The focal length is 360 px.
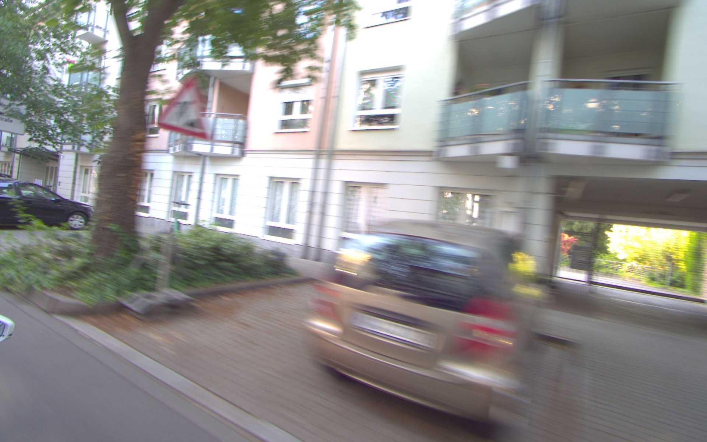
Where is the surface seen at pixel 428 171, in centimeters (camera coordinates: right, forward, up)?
(183, 903, 142)

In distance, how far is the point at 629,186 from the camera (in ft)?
27.6

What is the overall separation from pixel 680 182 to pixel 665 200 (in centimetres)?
351

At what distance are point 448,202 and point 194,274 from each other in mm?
5940

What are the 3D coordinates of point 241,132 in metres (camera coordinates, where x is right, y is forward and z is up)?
(-3.92, 12.53, 3.26)

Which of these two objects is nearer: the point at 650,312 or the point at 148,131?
the point at 148,131

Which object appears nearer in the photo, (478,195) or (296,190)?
(478,195)

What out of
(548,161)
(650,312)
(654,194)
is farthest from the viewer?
(650,312)

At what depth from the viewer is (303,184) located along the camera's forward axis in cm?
1117

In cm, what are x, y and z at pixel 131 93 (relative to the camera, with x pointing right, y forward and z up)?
(-302, 490, 178)

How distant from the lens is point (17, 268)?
5.48m

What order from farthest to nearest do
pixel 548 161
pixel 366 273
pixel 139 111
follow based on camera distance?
pixel 548 161 → pixel 139 111 → pixel 366 273

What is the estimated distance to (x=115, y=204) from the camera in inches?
195

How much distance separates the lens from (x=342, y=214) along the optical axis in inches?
416

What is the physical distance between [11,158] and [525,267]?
34590mm

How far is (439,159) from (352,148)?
2.74m

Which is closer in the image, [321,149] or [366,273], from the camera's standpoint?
[366,273]

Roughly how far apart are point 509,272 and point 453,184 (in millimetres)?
6011

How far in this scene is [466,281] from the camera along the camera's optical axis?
102 inches

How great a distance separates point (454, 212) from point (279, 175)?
5.81 meters

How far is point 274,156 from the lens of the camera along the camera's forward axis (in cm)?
1191

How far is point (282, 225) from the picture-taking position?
1181 centimetres

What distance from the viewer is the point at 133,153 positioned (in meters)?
5.03
